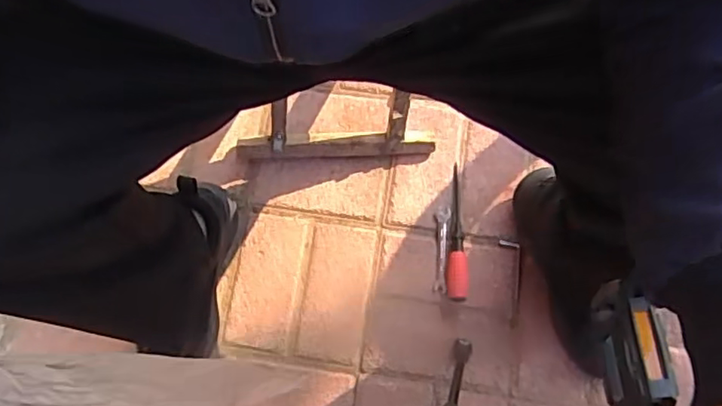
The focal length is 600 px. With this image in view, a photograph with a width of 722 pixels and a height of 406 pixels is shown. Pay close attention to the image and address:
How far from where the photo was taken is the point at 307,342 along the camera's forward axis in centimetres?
81.6

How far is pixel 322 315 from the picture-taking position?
0.83m

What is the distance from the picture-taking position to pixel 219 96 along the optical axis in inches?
20.42

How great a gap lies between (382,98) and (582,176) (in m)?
0.49

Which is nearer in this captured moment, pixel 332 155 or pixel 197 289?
pixel 197 289

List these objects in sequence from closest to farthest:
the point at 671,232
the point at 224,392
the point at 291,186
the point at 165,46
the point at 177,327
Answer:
the point at 671,232 < the point at 224,392 < the point at 165,46 < the point at 177,327 < the point at 291,186

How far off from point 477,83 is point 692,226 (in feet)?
0.75

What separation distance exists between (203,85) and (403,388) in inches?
19.13

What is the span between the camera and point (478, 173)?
863mm

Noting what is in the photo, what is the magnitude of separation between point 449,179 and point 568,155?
446 millimetres

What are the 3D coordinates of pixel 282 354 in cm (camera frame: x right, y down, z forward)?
(-10.6, 20.5, 81.0)

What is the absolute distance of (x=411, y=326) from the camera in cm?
82.0

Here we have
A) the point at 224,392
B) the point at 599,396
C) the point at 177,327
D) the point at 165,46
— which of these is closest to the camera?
the point at 224,392

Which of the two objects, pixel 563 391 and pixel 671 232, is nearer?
pixel 671 232

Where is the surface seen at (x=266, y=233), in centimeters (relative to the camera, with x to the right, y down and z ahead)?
(-13.6, 4.4, 85.8)

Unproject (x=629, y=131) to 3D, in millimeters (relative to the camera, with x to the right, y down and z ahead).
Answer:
(142, -38, 316)

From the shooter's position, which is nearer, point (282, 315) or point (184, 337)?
point (184, 337)

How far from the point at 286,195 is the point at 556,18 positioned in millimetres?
542

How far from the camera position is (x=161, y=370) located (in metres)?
0.40

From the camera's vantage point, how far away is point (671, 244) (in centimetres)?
27.7

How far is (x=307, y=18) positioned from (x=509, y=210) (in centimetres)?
61.9

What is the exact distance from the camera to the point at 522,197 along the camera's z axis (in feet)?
2.71

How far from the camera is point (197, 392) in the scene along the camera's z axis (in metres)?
0.41
